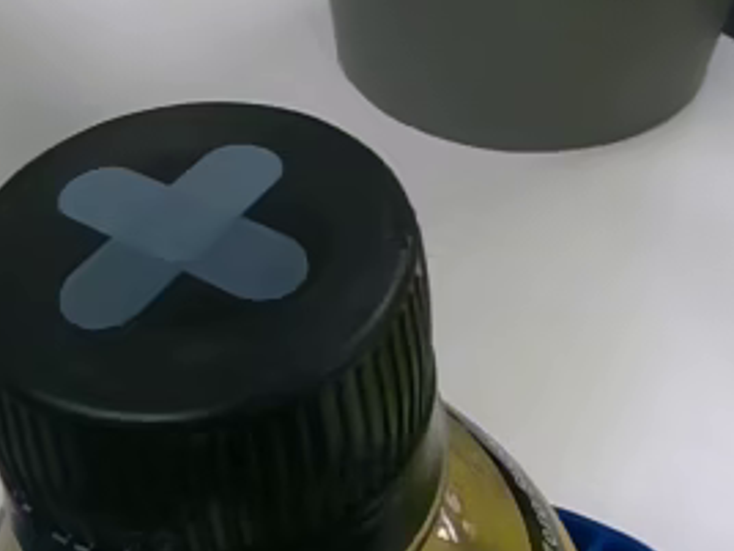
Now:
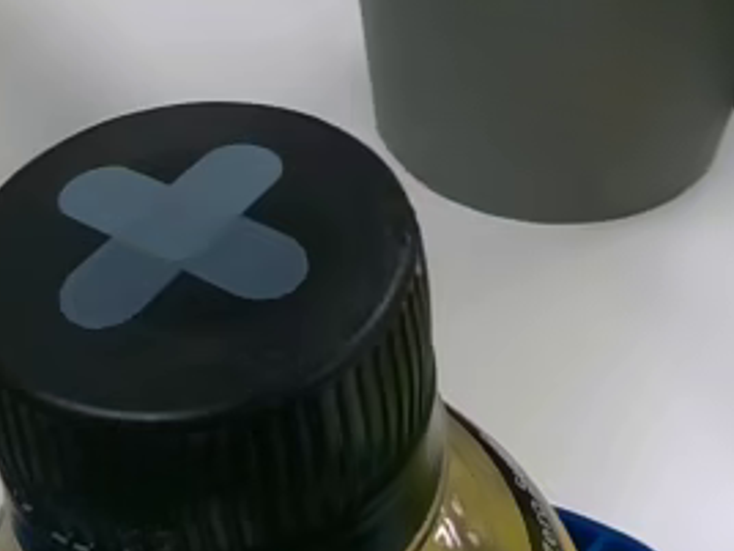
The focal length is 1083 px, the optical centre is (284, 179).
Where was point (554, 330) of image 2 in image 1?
[540, 263]
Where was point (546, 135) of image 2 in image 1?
[525, 50]
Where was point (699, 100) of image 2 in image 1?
[690, 8]
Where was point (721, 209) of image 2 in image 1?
[713, 133]
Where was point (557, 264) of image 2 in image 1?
[539, 194]
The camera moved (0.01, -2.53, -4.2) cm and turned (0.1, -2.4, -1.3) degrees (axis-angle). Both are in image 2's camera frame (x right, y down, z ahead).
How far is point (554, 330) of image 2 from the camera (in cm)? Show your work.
In image 1: (540, 263)
Lens distortion: small
Without the rotation = (540, 263) rotated by (-0.1, 2.4, 1.3) degrees = (586, 272)
Shift in y = 272 - 330 = -58 px
Pixels from centre = 272 - 179 = 93 px
Depth = (focal length × move down - pixels from centre × move ahead) / shift = (1083 × (-2.53) - 93 × (-4.2)) / (-58) = (-2739.99 - (-390.6)) / (-58) = -2349.39 / (-58) = 40.5 cm
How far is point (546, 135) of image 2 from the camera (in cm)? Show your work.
In image 1: (525, 50)
Lens distortion: small
Without the rotation = (525, 50) rotated by (-0.1, 2.4, 1.3) degrees = (576, 57)
Shift in y = 57 - 135 = -78 px
Pixels from centre = 57 - 179 = -122 px
Depth = (focal length × move down - pixels from centre × move ahead) / shift = (1083 × (-2.53) - (-122) × (-4.2)) / (-78) = (-2739.99 - 512.4) / (-78) = -3252.39 / (-78) = 41.7 cm
